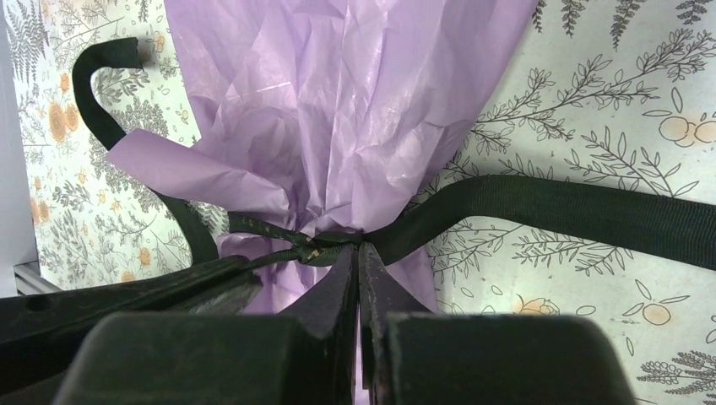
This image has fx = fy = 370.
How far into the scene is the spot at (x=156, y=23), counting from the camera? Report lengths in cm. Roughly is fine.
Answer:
Around 30 centimetres
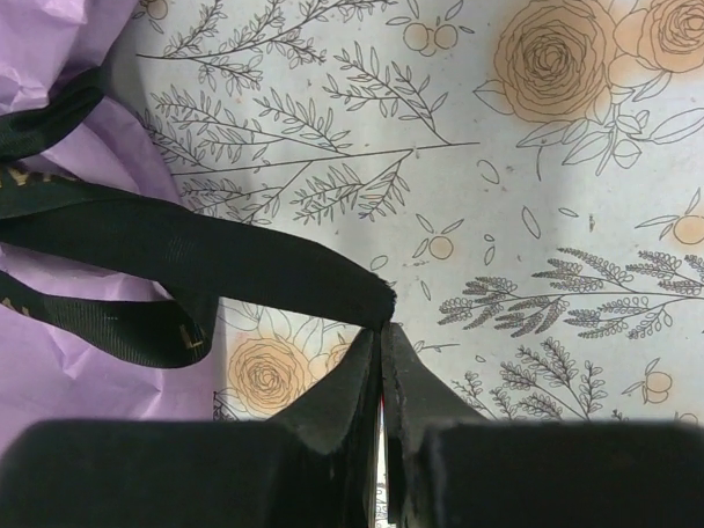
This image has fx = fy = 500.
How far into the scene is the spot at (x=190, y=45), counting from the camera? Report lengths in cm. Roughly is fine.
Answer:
Around 20 centimetres
